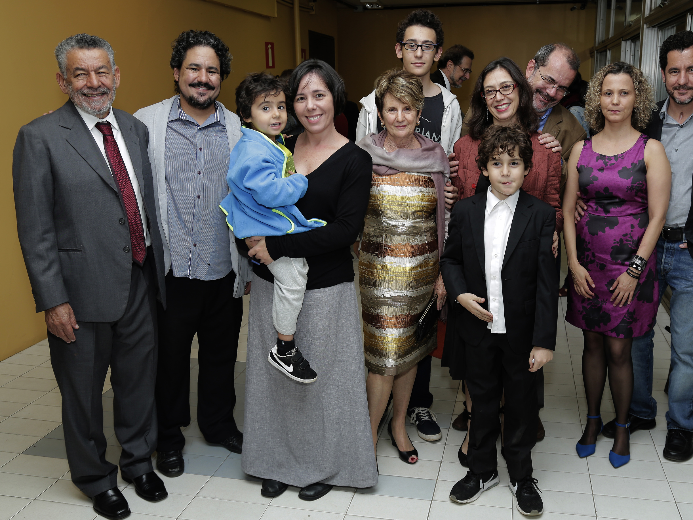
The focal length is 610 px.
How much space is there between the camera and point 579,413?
3.34 metres

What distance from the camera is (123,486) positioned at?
9.31 feet

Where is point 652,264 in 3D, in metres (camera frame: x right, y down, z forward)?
(1.41, 0.02, 2.72)

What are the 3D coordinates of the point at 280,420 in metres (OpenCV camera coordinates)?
(-0.29, 0.71, 2.69)

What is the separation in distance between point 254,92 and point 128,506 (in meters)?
1.82

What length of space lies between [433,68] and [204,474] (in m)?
12.1

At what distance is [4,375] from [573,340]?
3994 mm

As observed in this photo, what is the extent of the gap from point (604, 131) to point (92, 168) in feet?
7.30

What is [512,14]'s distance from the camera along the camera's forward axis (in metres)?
11.1

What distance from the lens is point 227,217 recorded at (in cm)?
252

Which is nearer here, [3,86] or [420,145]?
[420,145]

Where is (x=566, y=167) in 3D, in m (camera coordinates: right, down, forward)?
(1.05, -0.44, 2.84)

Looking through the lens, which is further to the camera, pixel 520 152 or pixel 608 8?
pixel 608 8

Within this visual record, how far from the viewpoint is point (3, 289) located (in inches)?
172

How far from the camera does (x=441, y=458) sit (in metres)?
2.96

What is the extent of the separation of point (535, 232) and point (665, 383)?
203 cm

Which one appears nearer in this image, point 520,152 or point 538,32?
point 520,152

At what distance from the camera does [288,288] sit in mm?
2455

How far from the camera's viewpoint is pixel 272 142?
2389 millimetres

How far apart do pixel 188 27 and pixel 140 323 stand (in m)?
4.60

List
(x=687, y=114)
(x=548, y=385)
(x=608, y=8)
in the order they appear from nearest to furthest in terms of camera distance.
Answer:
(x=687, y=114), (x=548, y=385), (x=608, y=8)

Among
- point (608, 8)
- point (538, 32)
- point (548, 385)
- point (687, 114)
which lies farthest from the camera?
point (538, 32)

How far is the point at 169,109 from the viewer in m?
2.77
